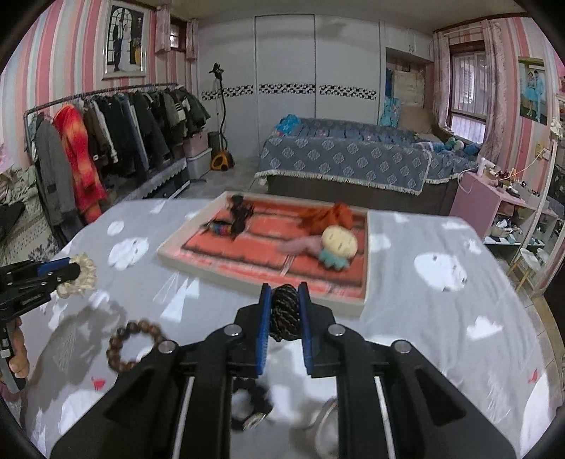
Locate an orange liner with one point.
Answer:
(268, 279)

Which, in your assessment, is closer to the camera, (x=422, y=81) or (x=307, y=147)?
(x=307, y=147)

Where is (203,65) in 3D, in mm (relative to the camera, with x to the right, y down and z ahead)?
(-1310, -2746, 2632)

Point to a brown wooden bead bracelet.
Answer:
(132, 344)

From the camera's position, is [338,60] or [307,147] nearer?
[307,147]

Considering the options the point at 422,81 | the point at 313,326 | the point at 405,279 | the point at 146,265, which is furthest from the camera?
the point at 422,81

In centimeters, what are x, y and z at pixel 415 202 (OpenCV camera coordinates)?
(110.2, -24.6, 156.7)

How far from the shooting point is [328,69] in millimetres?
2577

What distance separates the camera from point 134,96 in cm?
126.3

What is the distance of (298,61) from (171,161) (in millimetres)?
2357

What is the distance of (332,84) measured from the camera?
106.70 inches

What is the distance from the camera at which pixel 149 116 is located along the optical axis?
1411 millimetres

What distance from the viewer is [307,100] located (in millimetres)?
2914

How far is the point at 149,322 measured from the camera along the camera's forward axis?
245 mm

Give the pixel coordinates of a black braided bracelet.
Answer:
(284, 313)

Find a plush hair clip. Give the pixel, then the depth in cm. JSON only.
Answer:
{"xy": [337, 245], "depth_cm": 32.5}

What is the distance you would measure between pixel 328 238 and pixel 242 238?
16.1 cm

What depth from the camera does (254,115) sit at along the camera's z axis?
312.1cm

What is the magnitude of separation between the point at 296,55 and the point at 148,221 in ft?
11.102

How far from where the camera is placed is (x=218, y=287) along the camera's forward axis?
30.5cm

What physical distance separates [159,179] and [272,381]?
7.488ft

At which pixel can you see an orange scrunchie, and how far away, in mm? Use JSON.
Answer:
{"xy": [328, 215], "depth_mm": 377}
